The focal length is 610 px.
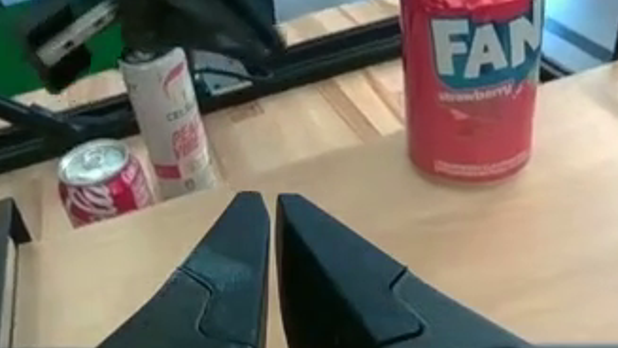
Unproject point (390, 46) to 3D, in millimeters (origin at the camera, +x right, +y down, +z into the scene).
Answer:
(97, -156, 762)

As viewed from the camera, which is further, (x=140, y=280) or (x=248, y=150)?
(x=248, y=150)

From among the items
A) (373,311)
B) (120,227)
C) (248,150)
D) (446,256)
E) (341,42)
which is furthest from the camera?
(341,42)

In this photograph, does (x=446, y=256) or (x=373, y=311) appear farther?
(x=446, y=256)

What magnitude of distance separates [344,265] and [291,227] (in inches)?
0.57

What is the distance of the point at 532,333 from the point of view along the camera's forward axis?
271 millimetres

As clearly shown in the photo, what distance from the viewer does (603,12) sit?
100.98 inches

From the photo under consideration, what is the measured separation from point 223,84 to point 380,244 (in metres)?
0.449

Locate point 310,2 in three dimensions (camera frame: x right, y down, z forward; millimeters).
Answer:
(4, -858, 3065)

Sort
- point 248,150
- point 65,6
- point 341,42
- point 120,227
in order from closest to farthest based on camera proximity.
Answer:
1. point 65,6
2. point 120,227
3. point 248,150
4. point 341,42

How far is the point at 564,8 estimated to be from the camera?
263.4 centimetres

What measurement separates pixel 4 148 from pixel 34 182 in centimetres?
7.8

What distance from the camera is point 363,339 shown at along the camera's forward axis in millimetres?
65

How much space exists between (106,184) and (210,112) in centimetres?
29.7

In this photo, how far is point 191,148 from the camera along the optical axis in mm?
558

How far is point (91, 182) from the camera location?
16.89 inches

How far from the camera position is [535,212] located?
1.066 feet

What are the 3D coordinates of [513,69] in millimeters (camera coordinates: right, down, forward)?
(94, -50, 299)

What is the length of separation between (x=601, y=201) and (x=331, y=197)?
13.3cm

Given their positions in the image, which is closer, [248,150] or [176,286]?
[176,286]

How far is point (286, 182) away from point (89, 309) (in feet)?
0.425

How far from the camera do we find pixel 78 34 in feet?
0.957

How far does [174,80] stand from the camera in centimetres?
51.5
